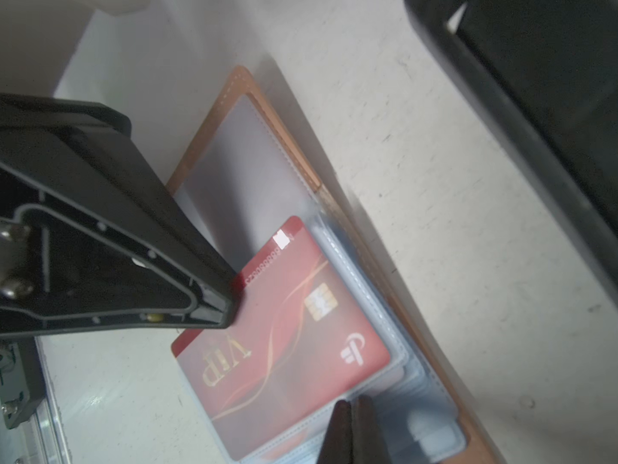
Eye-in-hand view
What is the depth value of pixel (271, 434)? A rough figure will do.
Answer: 0.11 m
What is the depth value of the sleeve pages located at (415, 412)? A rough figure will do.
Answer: 0.08 m
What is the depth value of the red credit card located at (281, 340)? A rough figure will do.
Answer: 0.10 m
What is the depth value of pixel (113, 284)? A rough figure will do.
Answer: 0.12 m
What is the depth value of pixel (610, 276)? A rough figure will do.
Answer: 0.06 m
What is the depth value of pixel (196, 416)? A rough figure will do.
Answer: 0.14 m
